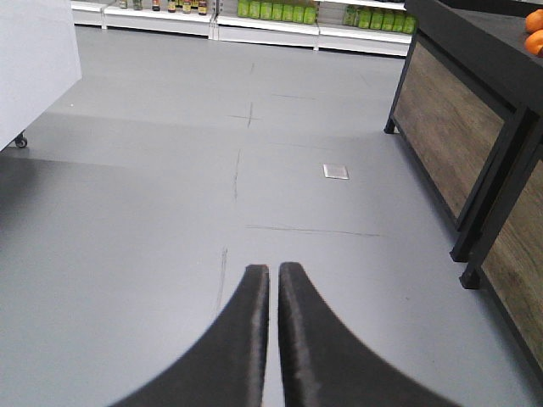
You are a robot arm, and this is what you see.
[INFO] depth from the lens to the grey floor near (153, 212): 1.63 meters
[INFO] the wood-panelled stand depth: 1.75 meters
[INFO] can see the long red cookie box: false
